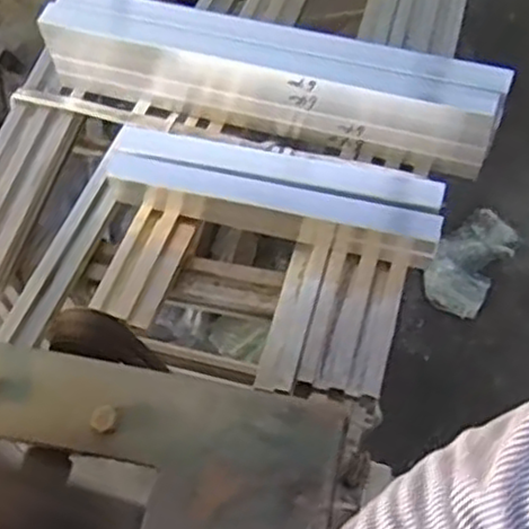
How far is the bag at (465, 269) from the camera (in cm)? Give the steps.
Edges: (497, 214), (438, 310)
Physical span: about 24.1 cm
Span in the image = sqrt((497 - 438)^2 + (310 - 214)^2) = 113 px
Focal length: about 760 px
Distance from the camera = focal length * physical span / span in the image = 760 * 24.1 / 113 = 162.1 cm
